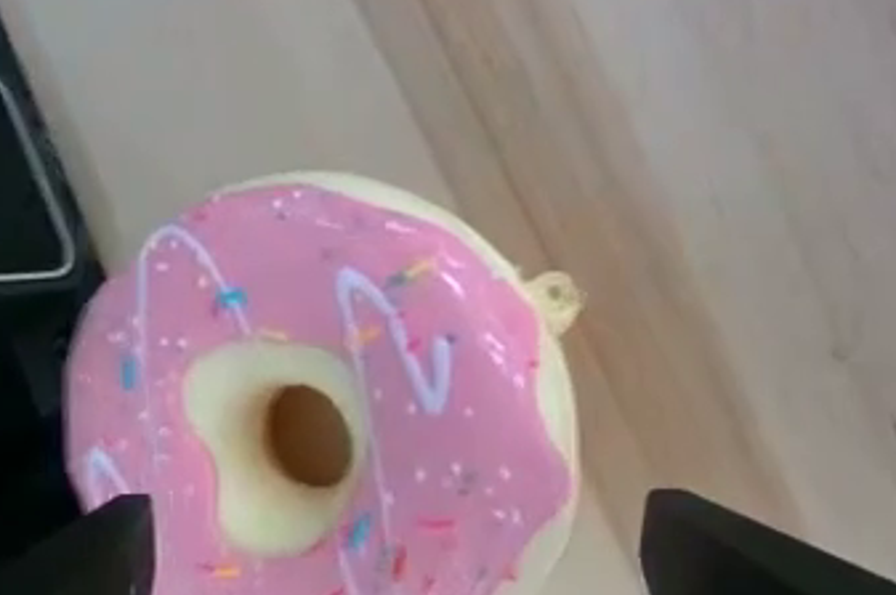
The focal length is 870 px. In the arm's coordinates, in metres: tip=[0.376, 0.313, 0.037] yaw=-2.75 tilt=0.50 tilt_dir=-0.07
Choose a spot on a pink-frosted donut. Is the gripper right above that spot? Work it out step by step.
Pink-frosted donut: pixel (323, 426)
Going straight down, the gripper lands at: (444, 523)
Gap right in the image ≈ -0.023 m
Gap up in the image ≈ 0.009 m
Image right, in the arm's axes = (cos(yaw), sin(yaw)) = (cos(-2.75), sin(-2.75)) = (-0.924, -0.382)
Image up, in the arm's axes = (-sin(yaw), cos(yaw)) = (0.382, -0.924)
Move = gap right · image right + gap up · image up = -0.023 · (-0.924, -0.382) + 0.009 · (0.382, -0.924) = (0.025, 0.000) m
Goal = tip + move = (0.376, 0.313) + (0.025, 0.000) = (0.401, 0.313) m
Length of the move = √(0.025² + 0.000²) = 0.025 m
Lined up (within 0.02 m)? 0.025 ≥ 0.02, so no
